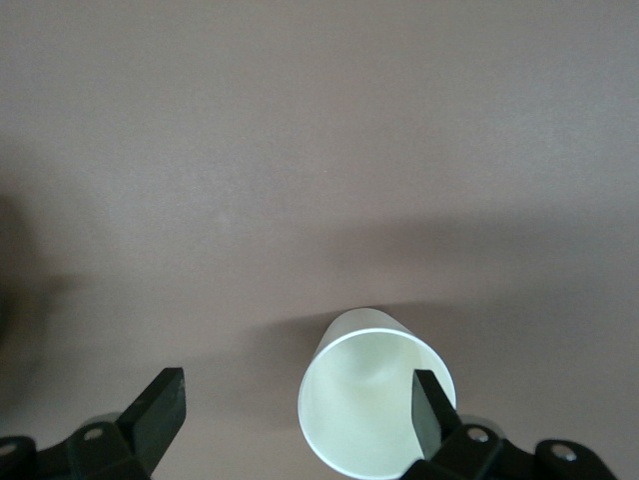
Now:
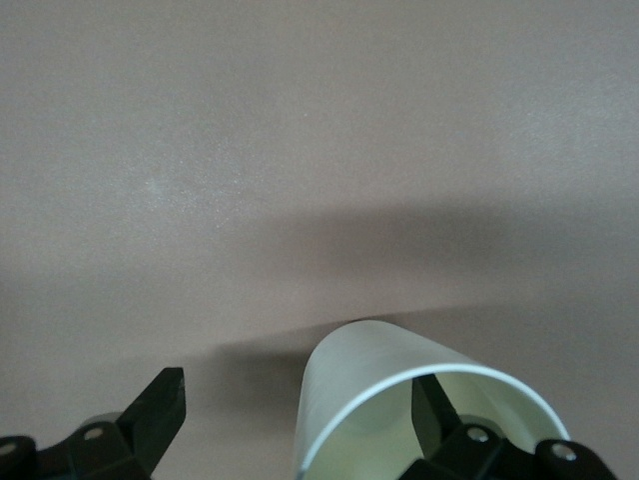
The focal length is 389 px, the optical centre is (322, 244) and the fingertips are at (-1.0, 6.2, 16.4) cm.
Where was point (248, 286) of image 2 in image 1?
[285, 284]
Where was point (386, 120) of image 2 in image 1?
[380, 169]
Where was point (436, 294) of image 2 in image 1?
[414, 288]
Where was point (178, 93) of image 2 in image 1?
[240, 157]
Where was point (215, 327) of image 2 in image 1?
[263, 313]
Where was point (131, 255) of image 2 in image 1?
[209, 263]
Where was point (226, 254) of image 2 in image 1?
[271, 262]
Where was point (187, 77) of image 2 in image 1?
[246, 146]
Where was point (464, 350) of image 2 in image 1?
[429, 332]
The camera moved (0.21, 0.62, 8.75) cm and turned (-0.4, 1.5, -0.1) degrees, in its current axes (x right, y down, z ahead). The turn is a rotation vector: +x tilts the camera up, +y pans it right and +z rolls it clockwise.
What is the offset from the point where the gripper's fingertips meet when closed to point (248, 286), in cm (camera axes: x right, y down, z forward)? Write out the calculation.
Same point in image 1: (285, 284)
Lens distortion: small
Without the rotation = (285, 284) rotated by (0.4, -1.5, 0.1) degrees = (275, 281)
Shift in x = 275 - 248 = 27 px
Pixels from centre = 275 - 322 = -47 px
Depth = (focal length * move right - pixels from centre * move ahead) / shift = (389 * 0.21 - (-47) * 8.75) / 27 = (81.69 - (-411.25)) / 27 = 492.94 / 27 = 18.3 cm
Right of the camera = (x - centre x) * depth / focal length = (248 - 322) * 18.3 / 389 = -3.5 cm
Down from the camera = (y - centre y) * depth / focal length = (286 - 244) * 18.3 / 389 = 2.0 cm
From the fingertips = (right, down, depth) - fingertips = (-3.5, 2.0, 18.3) - (-1.0, 6.2, 16.4) = (-2.5, -4.2, 1.9) cm
Would closing now pinch that exact spot? no
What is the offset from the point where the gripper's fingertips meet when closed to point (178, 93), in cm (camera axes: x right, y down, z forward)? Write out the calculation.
Same point in image 1: (240, 157)
Lens distortion: small
Without the rotation = (240, 157) rotated by (0.4, -1.5, 0.1) degrees = (229, 153)
Shift in y = 153 - 93 = 60 px
Pixels from centre = 153 - 244 = -91 px
Depth = (focal length * move down - pixels from centre * move ahead) / shift = (389 * 0.62 - (-91) * 8.75) / 60 = (241.18 - (-796.25)) / 60 = 1037.43 / 60 = 17.3 cm
Right of the camera = (x - centre x) * depth / focal length = (178 - 322) * 17.3 / 389 = -6.4 cm
Down from the camera = (y - centre y) * depth / focal length = (93 - 244) * 17.3 / 389 = -6.7 cm
From the fingertips = (right, down, depth) - fingertips = (-6.4, -6.7, 17.3) - (-1.0, 6.2, 16.4) = (-5.4, -12.9, 0.9) cm
Would closing now pinch that exact spot? no
